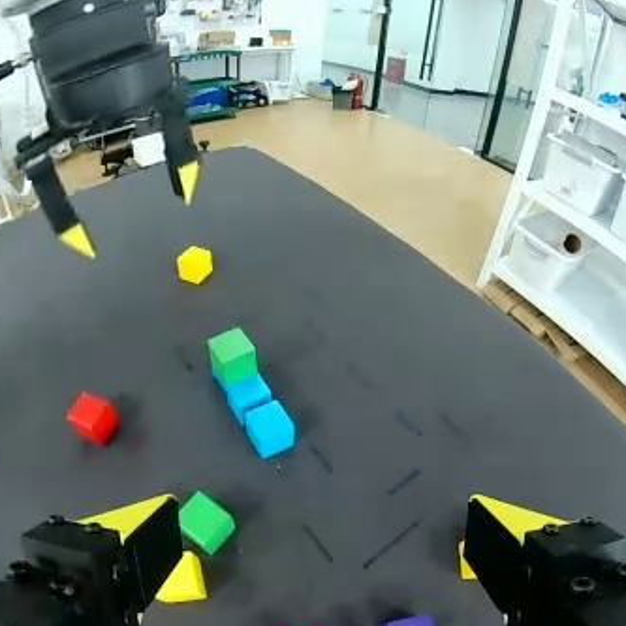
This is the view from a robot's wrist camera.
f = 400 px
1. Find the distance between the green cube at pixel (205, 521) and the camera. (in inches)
9.6 in.
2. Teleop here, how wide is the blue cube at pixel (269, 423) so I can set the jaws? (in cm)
3.5 cm.
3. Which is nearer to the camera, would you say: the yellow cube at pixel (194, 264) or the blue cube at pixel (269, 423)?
The blue cube.
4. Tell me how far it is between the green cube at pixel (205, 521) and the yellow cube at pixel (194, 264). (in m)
0.303 m.
